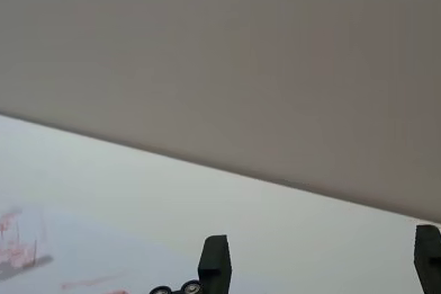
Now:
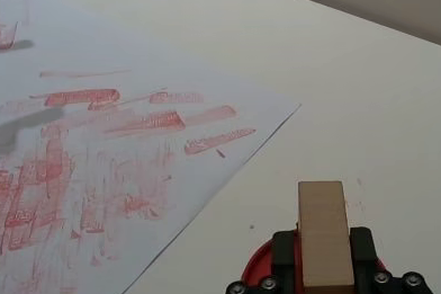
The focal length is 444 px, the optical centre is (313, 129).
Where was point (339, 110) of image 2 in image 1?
[302, 283]
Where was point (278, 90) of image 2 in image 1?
[253, 273]
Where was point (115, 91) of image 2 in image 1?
[125, 293]
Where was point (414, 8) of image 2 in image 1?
[352, 182]
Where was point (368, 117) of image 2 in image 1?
[325, 286]
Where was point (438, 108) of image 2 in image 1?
[378, 269]
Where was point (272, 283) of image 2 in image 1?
out of view
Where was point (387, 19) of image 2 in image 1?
[333, 192]
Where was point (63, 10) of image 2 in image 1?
[72, 223]
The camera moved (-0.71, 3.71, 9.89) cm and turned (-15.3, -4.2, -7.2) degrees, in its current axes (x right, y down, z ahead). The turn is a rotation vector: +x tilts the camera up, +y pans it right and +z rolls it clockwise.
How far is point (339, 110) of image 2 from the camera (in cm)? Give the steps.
In image 1: (302, 283)
Lens distortion: small
Corrected for the turn = (302, 283) rotated by (15.3, 4.2, 7.2) degrees = (323, 159)
Disparity in y = 159 - 110 = 49 px
Pixels from centre = 159 - 129 = 30 px
Depth = (focal length * move down - pixels from centre * move ahead) / disparity = (444 * 3.71 - 30 * 9.89) / 49 = (1647.24 - 296.7) / 49 = 1350.54 / 49 = 27.6 cm
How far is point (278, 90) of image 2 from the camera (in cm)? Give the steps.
In image 1: (253, 273)
Lens distortion: small
Corrected for the turn = (253, 273) rotated by (15.3, 4.2, 7.2) degrees = (279, 143)
Disparity in y = 143 - 90 = 53 px
Pixels from centre = 143 - 129 = 14 px
Depth = (focal length * move down - pixels from centre * move ahead) / disparity = (444 * 3.71 - 14 * 9.89) / 53 = (1647.24 - 138.46) / 53 = 1508.78 / 53 = 28.5 cm
